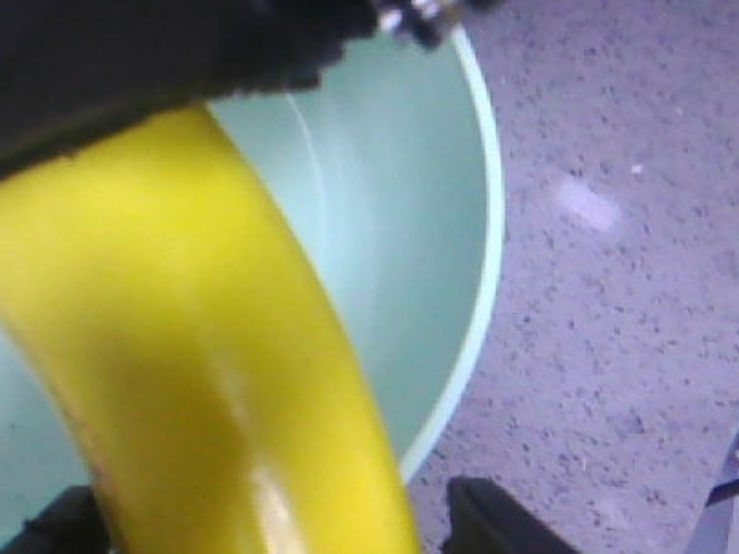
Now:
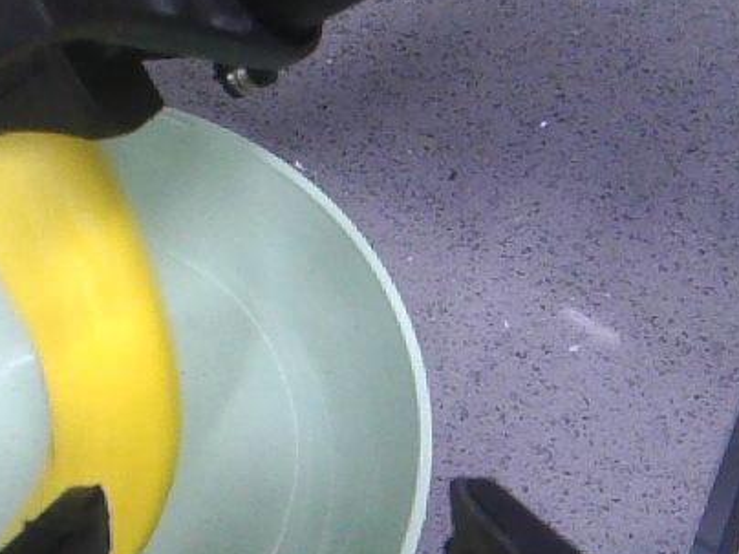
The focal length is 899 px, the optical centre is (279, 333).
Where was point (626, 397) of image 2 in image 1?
[692, 229]
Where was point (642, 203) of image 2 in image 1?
[727, 9]
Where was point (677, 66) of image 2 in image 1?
out of view
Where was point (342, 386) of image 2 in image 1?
[382, 174]
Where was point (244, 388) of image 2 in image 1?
hidden
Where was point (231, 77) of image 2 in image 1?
moved
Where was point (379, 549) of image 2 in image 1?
[426, 359]
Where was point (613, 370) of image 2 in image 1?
[680, 197]
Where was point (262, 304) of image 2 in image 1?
hidden
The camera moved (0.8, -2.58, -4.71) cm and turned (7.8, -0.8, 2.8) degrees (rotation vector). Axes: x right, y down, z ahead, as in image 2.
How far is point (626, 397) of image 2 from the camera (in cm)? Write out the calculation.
Same point in image 1: (692, 229)
Lens distortion: small
Without the rotation = (692, 229) rotated by (-7.8, 0.8, -2.8) degrees = (701, 331)
Disparity in x = 701 - 626 = 75 px
Pixels from centre = 701 - 279 = 422 px
Depth = (focal length * move right - pixels from centre * move ahead) / disparity = (899 * 0.8 - 422 * (-4.71)) / 75 = (719.2 - (-1987.62)) / 75 = 2706.82 / 75 = 36.1 cm
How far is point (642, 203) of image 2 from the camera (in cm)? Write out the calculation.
Same point in image 1: (727, 9)
Lens distortion: small
Without the rotation = (727, 9) rotated by (-7.8, 0.8, -2.8) degrees = (712, 119)
Disparity in y = 119 - 203 = -84 px
Pixels from centre = 119 - 333 = -214 px
Depth = (focal length * move down - pixels from centre * move ahead) / disparity = (899 * (-2.58) - (-214) * (-4.71)) / (-84) = (-2319.42 - 1007.94) / (-84) = -3327.36 / (-84) = 39.6 cm
